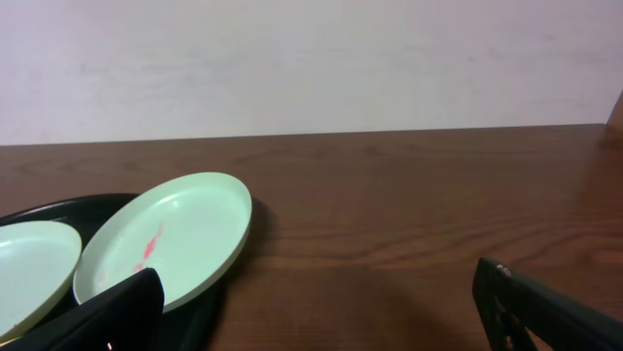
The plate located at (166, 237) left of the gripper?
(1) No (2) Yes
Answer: (2) Yes
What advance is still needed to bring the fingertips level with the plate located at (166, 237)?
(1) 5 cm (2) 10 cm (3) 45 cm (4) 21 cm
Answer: (4) 21 cm
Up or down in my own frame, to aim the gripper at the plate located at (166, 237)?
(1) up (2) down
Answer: (2) down
